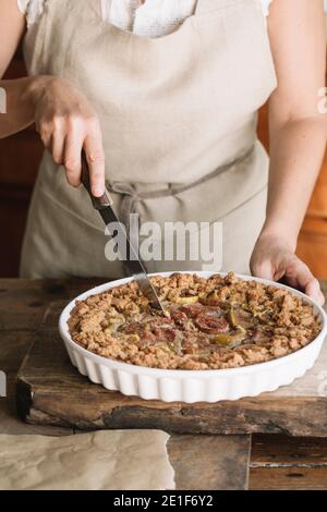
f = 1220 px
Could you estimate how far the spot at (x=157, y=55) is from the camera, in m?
I'd estimate 1.505 meters.
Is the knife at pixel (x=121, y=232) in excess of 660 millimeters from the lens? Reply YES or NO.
YES.
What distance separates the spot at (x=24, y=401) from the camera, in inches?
That's 49.1 inches.
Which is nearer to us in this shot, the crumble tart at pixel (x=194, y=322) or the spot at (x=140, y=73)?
The crumble tart at pixel (x=194, y=322), it seems.
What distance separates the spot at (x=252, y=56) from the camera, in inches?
The camera is 61.0 inches from the spot at (x=252, y=56).
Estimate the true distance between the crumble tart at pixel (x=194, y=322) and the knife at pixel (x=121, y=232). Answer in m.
They're about 0.128 meters apart.
